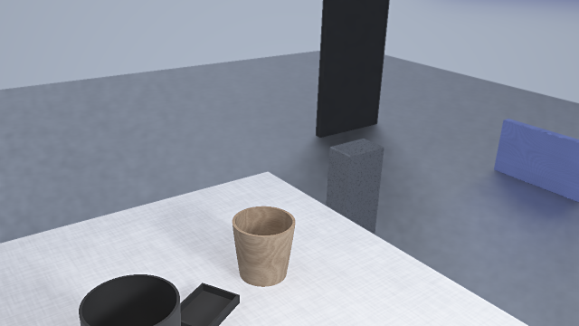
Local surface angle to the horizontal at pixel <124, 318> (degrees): 86°
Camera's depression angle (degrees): 23°
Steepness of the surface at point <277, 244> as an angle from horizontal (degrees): 84°
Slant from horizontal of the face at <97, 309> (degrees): 89°
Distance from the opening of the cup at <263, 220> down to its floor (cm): 6.4 centimeters
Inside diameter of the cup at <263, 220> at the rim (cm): 6.6 centimeters
